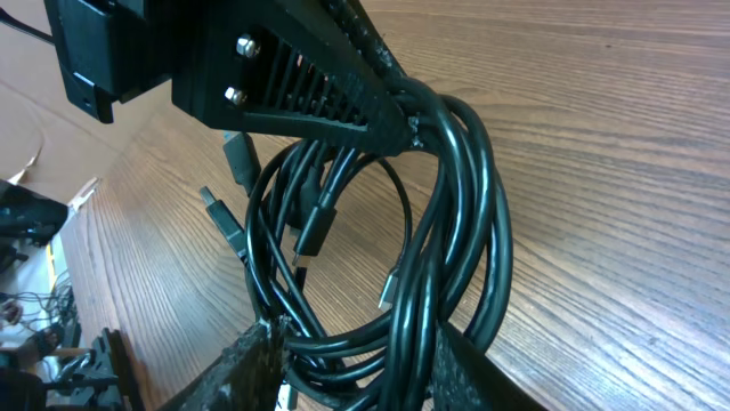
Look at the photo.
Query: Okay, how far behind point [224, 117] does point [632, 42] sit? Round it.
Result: 18 cm.
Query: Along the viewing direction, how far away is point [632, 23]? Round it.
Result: 33 cm.
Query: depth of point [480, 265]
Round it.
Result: 29 cm.
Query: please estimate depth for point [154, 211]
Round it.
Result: 59 cm.
